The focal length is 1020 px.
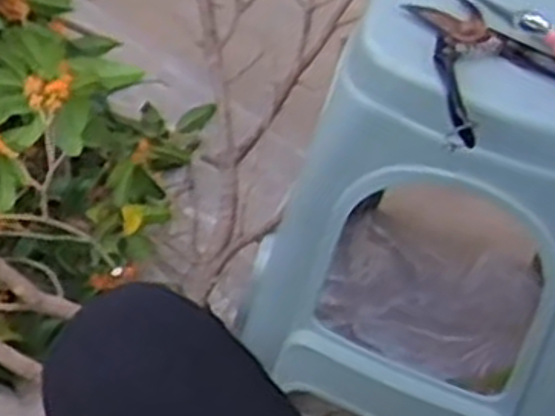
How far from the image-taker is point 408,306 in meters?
1.27

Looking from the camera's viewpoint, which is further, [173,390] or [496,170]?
[496,170]

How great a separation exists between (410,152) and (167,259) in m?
0.47

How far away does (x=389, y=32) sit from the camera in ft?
2.92

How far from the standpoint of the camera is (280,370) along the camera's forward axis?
1.08 m

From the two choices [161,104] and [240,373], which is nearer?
[240,373]

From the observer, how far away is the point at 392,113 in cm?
87.6

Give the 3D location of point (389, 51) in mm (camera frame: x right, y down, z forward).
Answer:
(95, -134, 881)

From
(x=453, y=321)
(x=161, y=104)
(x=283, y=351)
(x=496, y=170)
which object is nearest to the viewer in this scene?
(x=496, y=170)

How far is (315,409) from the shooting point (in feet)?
3.68

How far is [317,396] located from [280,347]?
0.07m

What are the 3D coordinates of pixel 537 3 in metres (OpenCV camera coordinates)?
(0.247, -0.194, 0.987)

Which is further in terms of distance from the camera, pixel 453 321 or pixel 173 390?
pixel 453 321

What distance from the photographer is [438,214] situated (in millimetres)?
1434

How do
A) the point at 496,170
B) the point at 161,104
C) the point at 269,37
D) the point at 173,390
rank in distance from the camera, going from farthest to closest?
the point at 161,104 > the point at 269,37 > the point at 496,170 > the point at 173,390

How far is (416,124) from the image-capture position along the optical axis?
86.8cm

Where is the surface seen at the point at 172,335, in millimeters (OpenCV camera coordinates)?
(-60, 73, 582)

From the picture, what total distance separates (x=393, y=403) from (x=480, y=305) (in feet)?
0.85

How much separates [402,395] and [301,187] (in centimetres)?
23.0

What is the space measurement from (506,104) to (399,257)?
55.0cm

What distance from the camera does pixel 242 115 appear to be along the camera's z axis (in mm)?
1530

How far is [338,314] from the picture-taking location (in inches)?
49.39

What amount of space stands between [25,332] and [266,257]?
29.5 centimetres
